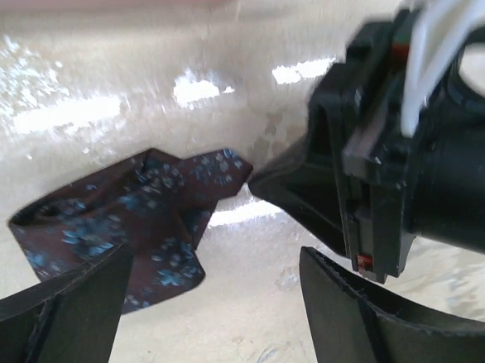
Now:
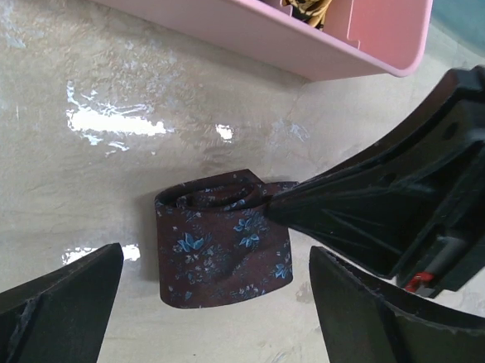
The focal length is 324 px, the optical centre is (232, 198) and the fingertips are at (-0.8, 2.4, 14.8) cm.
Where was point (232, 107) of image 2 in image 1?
[109, 77]
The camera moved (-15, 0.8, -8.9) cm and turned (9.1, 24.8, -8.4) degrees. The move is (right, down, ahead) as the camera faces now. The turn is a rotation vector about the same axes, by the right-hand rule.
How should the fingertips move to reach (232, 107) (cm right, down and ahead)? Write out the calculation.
Match in image 1: (109, 77)
Lens distortion: small
Without the rotation = (109, 77) rotated by (-9.1, -24.8, 8.4) degrees = (-59, 74)
Disparity in x = -59 - 232 = -291 px
Pixels from centre = -59 - 232 = -291 px
Depth = (focal length × move right - pixels from centre × move ahead) / disparity = (324 × (-15) - (-291) × (-8.9)) / (-291) = (-4860 - 2589.9) / (-291) = -7449.9 / (-291) = 25.6 cm
Right of the camera = (x - centre x) × depth / focal length = (232 - 232) × 25.6 / 324 = 0.0 cm
Down from the camera = (y - centre y) × depth / focal length = (107 - 198) × 25.6 / 324 = -7.2 cm
From the fingertips = (right, down, depth) - fingertips = (0.0, -7.2, 25.6) - (-0.8, 2.4, 14.8) = (0.8, -9.6, 10.8) cm
Between the fingers? no
